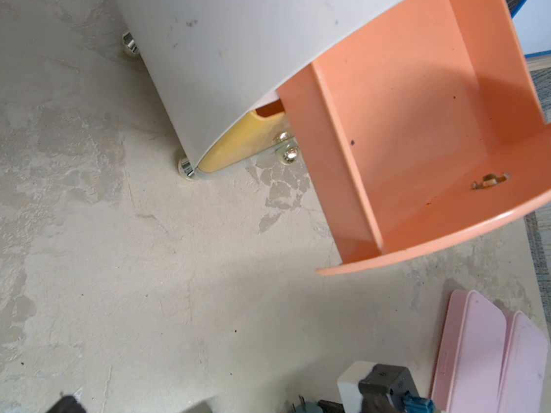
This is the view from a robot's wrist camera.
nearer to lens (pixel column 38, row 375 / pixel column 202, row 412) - pixel column 38, row 375
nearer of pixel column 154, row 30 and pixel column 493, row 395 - pixel column 154, row 30
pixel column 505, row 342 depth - 20.5 in
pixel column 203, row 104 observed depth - 7.4 in
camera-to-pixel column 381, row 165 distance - 8.1 in
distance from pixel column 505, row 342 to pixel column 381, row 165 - 18.2 in
